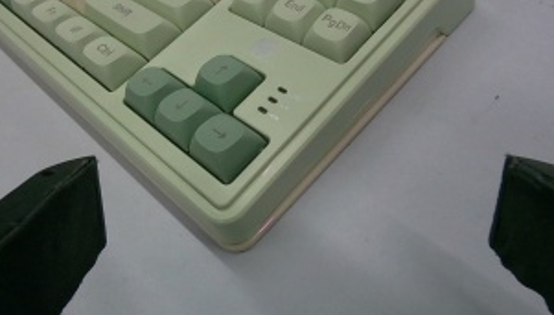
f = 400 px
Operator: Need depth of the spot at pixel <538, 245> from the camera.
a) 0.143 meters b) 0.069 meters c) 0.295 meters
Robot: b) 0.069 meters
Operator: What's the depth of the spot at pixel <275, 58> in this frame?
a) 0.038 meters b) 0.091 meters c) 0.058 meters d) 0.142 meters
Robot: d) 0.142 meters
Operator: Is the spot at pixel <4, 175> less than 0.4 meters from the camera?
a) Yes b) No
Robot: a) Yes
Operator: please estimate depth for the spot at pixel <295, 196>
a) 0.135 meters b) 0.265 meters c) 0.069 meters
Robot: a) 0.135 meters
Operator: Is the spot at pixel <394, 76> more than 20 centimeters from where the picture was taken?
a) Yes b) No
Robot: b) No
